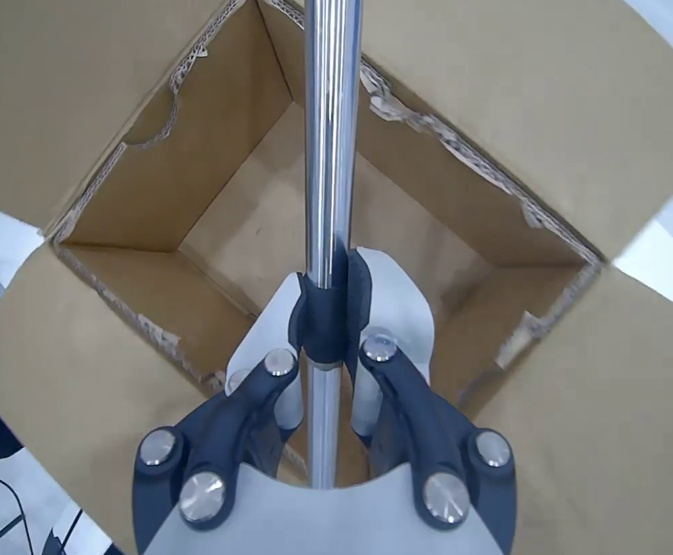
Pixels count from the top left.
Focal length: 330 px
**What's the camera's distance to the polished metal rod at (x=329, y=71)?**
Approximately 8cm

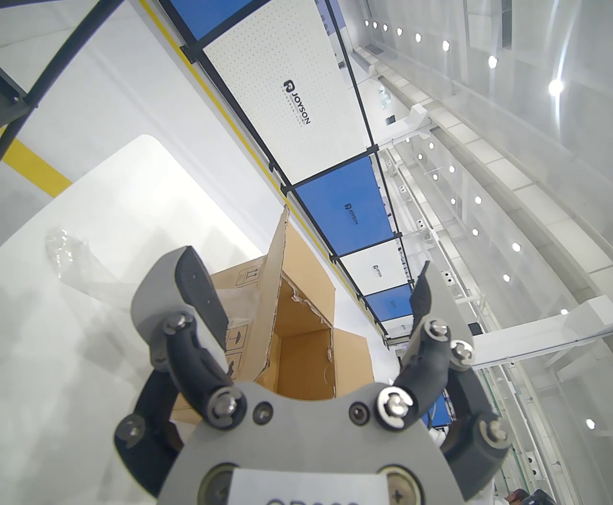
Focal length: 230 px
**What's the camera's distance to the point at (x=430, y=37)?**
Approximately 569cm

